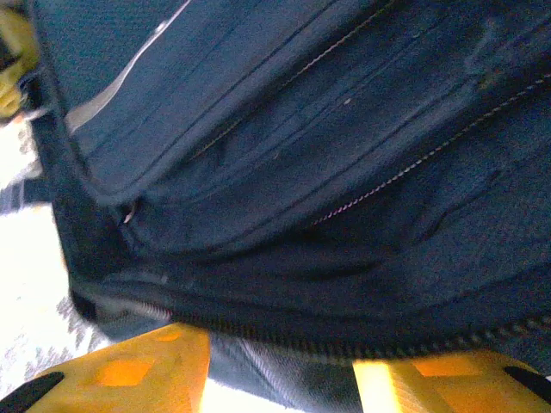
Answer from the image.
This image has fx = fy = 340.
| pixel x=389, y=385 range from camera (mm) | 67 |
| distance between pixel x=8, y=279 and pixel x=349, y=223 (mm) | 288 |
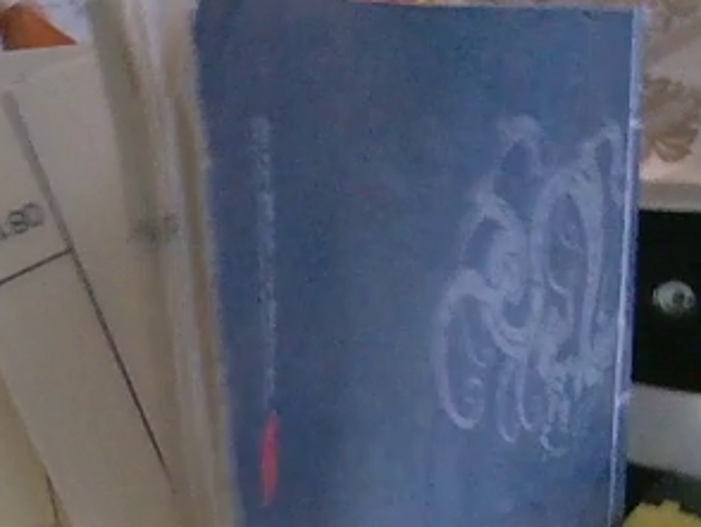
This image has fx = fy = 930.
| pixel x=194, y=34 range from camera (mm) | 76 |
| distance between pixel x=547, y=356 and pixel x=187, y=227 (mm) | 82 |
